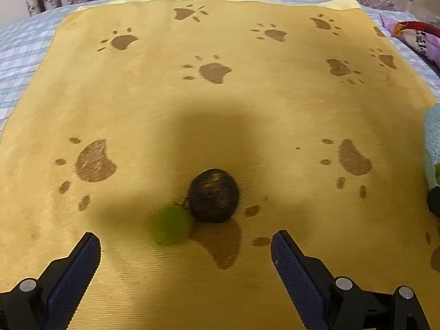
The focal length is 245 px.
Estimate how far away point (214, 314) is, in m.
0.142
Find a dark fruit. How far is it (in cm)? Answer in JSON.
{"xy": [213, 195], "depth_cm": 17.4}
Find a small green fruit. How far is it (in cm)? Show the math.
Pixel: (169, 225)
Opposite edges: (150, 236), (190, 216)
Apparent size = √((190 - 150)² + (236 - 216)²) = 45 px
Physical size ≈ 3.2 cm
Depth = focal length · physical size / apparent size = 245 · 3.2 / 45 = 17.4 cm
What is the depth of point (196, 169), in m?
0.205
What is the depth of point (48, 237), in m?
0.169
